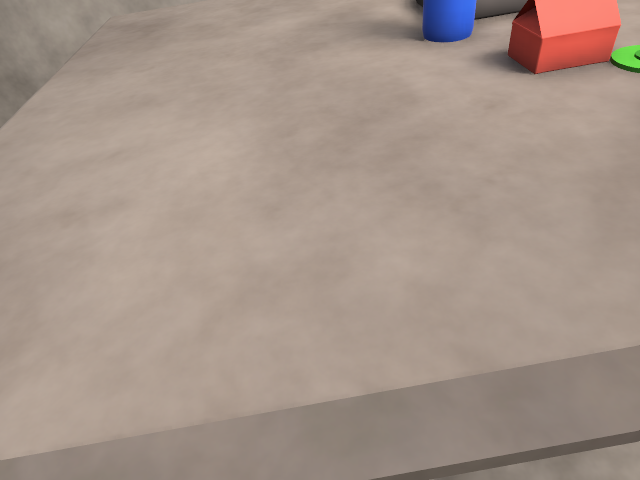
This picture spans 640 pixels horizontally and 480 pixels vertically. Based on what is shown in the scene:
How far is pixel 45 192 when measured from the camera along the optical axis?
422 mm

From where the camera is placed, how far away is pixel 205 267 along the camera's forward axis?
310mm

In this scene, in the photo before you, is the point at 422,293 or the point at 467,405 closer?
the point at 467,405

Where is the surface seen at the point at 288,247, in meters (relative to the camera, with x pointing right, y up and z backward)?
(-0.024, -0.006, -0.315)

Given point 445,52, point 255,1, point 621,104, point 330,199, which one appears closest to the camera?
point 330,199

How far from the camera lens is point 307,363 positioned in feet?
0.79

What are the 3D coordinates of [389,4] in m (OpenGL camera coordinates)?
(0.129, 0.438, -0.783)

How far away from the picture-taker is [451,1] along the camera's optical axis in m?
0.56

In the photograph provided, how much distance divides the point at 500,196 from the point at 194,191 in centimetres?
26.4

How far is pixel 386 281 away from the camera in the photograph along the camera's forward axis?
0.912 ft

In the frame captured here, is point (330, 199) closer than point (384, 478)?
No

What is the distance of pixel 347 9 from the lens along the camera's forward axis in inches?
31.24

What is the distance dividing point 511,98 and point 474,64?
106mm

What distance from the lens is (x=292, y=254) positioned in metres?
0.31

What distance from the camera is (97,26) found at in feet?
4.76

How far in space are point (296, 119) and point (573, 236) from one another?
0.30 metres

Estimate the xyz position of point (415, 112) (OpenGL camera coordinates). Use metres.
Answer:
(0.102, 0.136, -0.451)

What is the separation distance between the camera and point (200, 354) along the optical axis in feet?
0.83

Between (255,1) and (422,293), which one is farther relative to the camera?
(255,1)

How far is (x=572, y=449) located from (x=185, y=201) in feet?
1.08

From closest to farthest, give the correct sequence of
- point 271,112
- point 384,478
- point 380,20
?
point 384,478, point 271,112, point 380,20

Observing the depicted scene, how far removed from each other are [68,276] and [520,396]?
0.32 meters

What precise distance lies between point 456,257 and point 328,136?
208 millimetres
